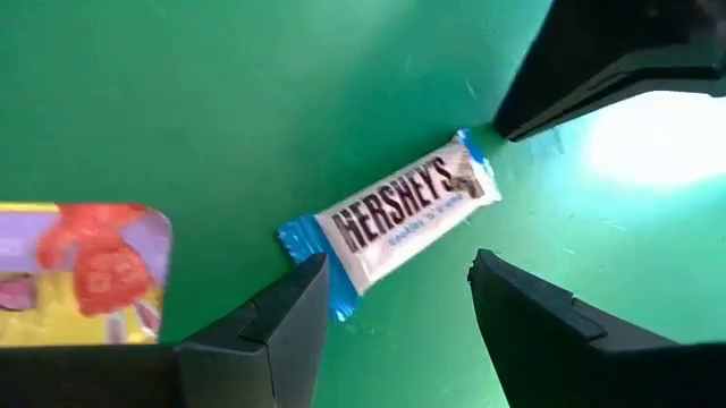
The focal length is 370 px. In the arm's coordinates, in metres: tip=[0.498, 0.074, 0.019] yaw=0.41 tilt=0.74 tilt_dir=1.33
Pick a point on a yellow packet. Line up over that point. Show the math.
Yellow packet: pixel (78, 272)
Going straight down, the gripper lands at: (381, 269)
Offset right in the image ≈ -0.081 m
Offset up in the image ≈ -0.002 m
Image right, in the arm's axes = (cos(yaw), sin(yaw)) = (cos(0.41), sin(0.41)) = (0.917, 0.399)
Image up, in the arm's axes = (-sin(yaw), cos(yaw)) = (-0.399, 0.917)
Move = offset right × image right + offset up × image up = -0.081 × (0.917, 0.399) + (-0.002) × (-0.399, 0.917) = (-0.073, -0.034) m
New position = tip + move = (0.498, 0.074) + (-0.073, -0.034) = (0.425, 0.040) m
Distance to move = √((-0.073)² + (-0.034)²) = 0.081 m
Already lined up (within 0.02 m)? 0.081 ≥ 0.02, so no
